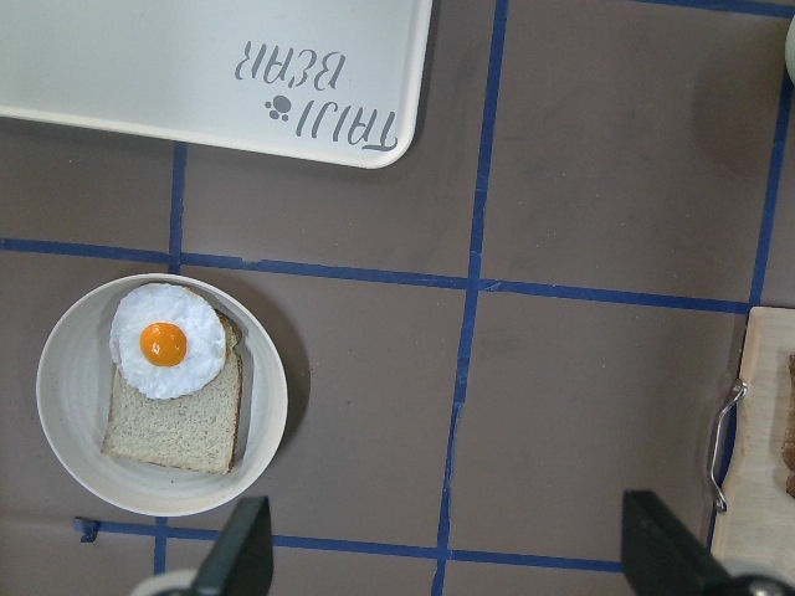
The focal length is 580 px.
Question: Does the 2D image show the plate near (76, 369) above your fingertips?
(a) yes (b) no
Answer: (a)

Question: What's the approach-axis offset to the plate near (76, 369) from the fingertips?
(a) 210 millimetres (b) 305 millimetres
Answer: (b)

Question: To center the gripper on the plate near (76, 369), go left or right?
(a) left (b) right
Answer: (a)

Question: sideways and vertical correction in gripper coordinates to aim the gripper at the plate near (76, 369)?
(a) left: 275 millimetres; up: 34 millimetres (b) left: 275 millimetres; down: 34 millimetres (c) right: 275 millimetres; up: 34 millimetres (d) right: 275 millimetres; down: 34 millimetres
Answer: (b)

